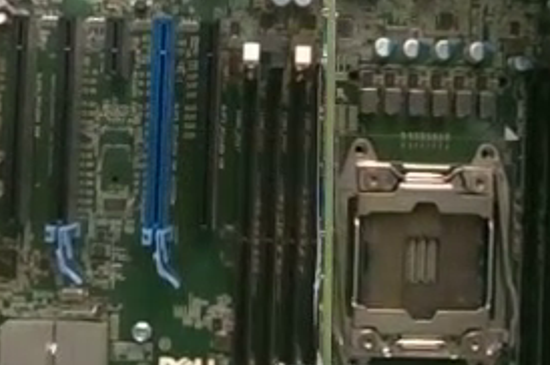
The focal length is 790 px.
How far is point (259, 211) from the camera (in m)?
0.344
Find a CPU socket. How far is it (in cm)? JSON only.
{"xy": [422, 239], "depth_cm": 34.4}
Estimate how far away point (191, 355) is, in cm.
34.3
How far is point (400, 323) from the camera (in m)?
0.341
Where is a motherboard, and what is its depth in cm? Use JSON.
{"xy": [227, 157], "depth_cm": 34.6}
